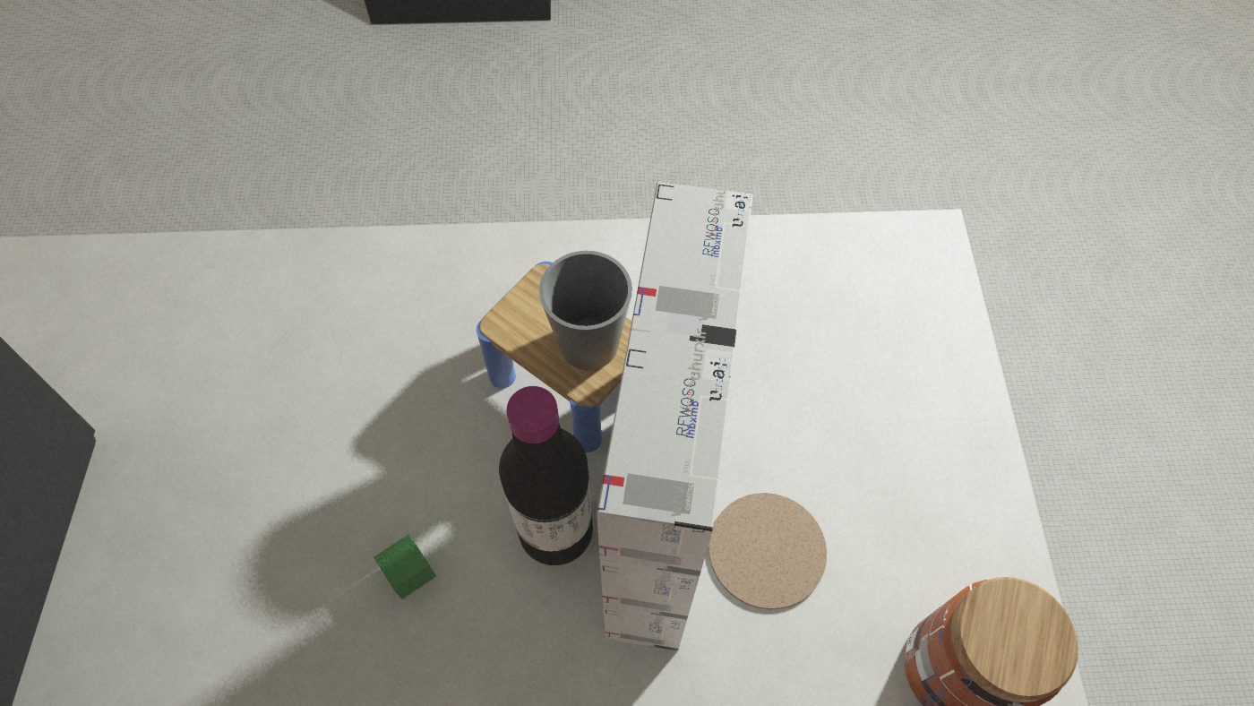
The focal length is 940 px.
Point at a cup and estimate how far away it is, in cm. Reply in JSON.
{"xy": [587, 303], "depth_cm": 72.7}
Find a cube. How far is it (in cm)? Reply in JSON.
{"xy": [405, 566], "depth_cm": 70.9}
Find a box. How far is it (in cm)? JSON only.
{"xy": [671, 414], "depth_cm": 47.4}
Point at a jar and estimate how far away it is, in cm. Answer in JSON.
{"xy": [992, 648], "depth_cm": 59.5}
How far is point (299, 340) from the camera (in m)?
0.835
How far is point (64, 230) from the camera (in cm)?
175.1
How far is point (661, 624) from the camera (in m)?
0.640
